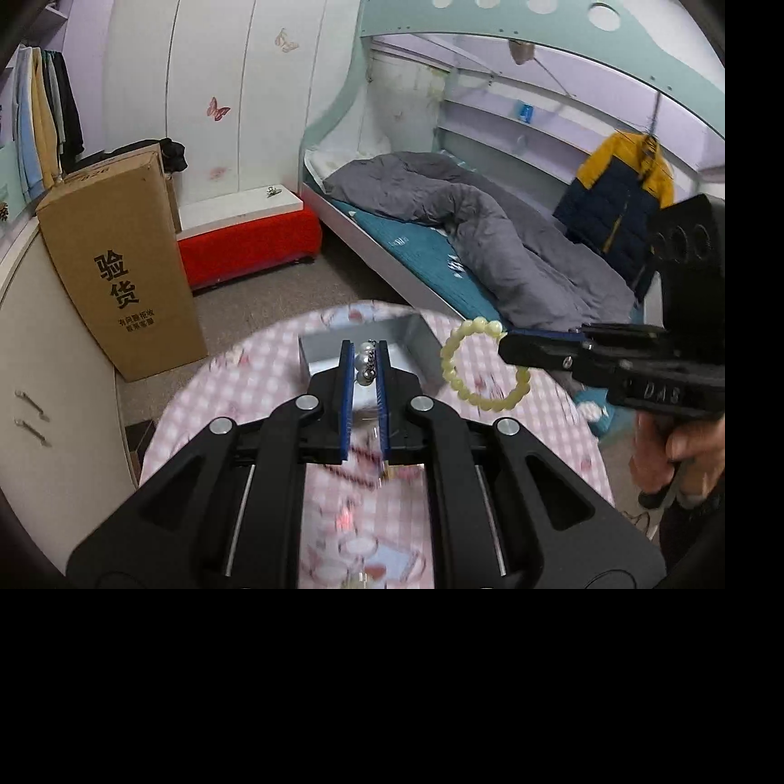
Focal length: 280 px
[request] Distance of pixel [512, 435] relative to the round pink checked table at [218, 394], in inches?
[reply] I get 12.1 inches.
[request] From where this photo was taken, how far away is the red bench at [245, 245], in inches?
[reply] It's 50.4 inches away.
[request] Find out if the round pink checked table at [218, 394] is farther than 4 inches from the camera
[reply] Yes.
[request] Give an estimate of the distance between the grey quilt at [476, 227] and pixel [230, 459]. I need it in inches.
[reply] roughly 44.1 inches
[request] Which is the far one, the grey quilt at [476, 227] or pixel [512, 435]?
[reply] the grey quilt at [476, 227]
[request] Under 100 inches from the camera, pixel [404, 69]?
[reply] Yes.
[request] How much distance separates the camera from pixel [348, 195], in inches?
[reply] I'd say 53.1 inches.
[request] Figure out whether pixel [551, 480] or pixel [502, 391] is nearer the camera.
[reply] Pixel [551, 480], I think.
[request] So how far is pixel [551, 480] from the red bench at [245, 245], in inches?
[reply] Straight line: 55.3 inches.
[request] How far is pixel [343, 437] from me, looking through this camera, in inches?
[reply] About 2.8 inches from the camera.
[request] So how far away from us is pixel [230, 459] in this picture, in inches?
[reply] Close to 2.2 inches.
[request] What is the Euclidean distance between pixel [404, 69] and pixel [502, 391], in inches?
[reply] My estimate is 77.6 inches.
